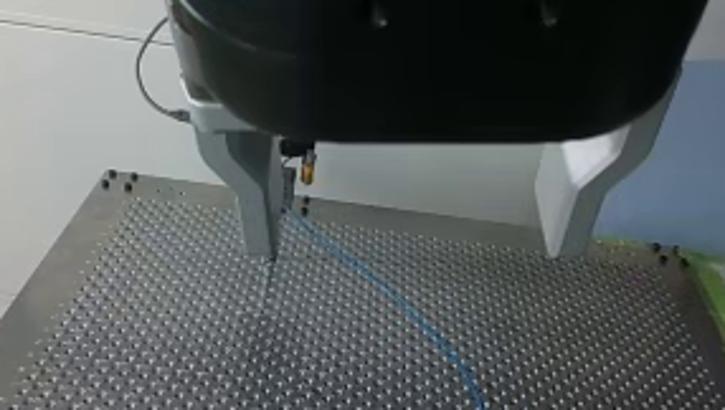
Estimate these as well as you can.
farthest of the spot at pixel (705, 322) and the spot at pixel (122, 112) = spot at pixel (122, 112)
viewer distance to the spot at pixel (171, 279) (m) = 0.885
depth diff the spot at pixel (79, 193) - the spot at pixel (688, 155) (m) = 0.342
the spot at pixel (566, 353) range from camera (m) = 0.868
camera depth of the spot at pixel (685, 244) (m) = 1.150
